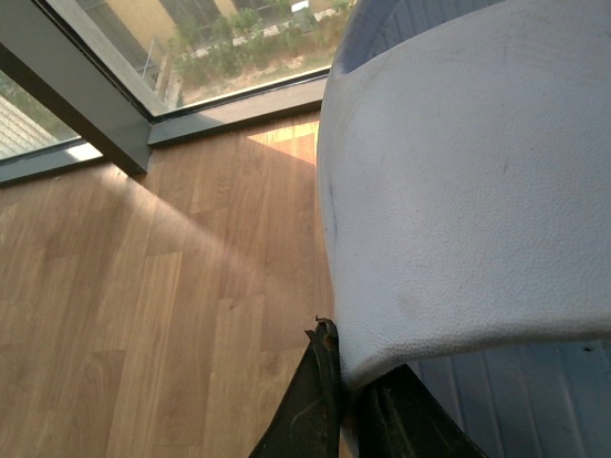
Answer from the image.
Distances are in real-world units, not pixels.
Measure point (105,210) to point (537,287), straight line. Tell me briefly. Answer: Close to 45.6 inches.
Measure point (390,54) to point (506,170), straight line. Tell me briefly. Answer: Close to 1.9 inches.
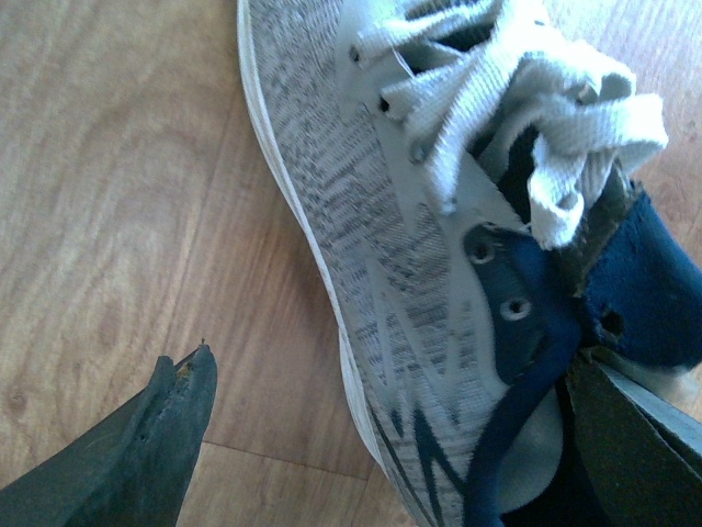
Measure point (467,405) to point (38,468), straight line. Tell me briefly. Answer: Close to 3.2 inches.
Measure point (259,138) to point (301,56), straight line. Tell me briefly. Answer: Close to 1.7 inches.
